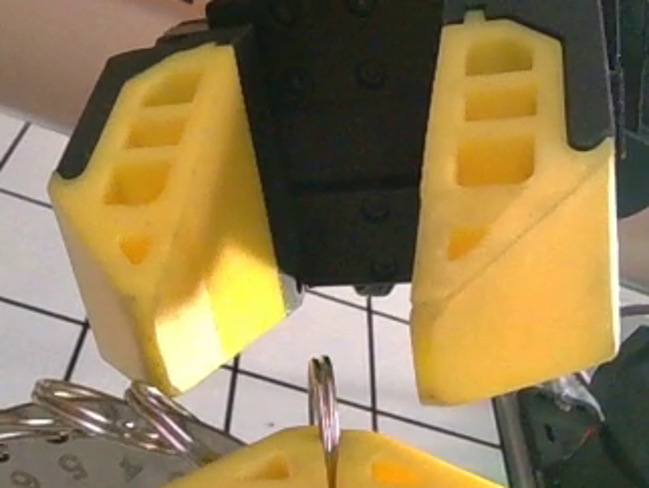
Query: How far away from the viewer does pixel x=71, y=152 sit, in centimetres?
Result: 13.0 centimetres
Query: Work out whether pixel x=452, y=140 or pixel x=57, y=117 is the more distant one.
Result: pixel x=57, y=117
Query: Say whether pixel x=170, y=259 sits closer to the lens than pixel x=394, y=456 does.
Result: no
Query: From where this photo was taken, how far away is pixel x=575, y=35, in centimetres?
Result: 12.3 centimetres
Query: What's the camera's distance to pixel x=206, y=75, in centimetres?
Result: 13.9 centimetres
